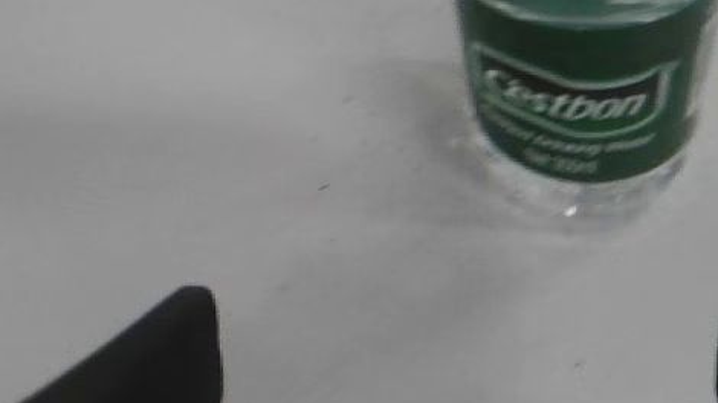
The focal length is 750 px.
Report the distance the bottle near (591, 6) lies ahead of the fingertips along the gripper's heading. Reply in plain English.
I'd say 6.7 centimeters.
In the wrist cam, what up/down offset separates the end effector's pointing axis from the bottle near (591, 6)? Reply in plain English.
Just 3.9 centimeters up.
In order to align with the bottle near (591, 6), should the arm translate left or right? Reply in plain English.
Looks like right.
